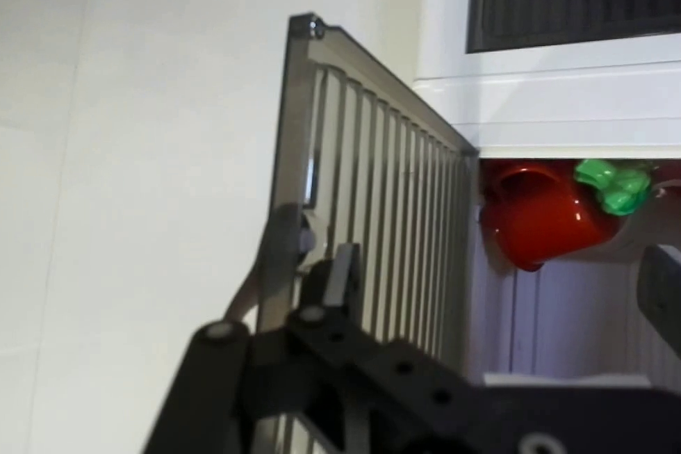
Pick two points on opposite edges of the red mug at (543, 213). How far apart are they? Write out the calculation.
True size ~ 9.4 cm
Endpoints: (502, 253), (577, 182)
Size in pixels = sqrt((577 - 502)**2 + (253 - 182)**2) = 103 px
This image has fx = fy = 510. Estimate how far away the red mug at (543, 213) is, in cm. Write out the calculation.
Distance from the camera = focal length * true size / size in pixels = 510 * 9.4 / 103 = 46.5 cm
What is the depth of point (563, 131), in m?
0.303
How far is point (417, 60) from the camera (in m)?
0.350
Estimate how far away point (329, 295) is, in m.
0.127
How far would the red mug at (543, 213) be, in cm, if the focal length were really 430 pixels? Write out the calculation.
Distance from the camera = focal length * true size / size in pixels = 430 * 9.4 / 103 = 39.2 cm
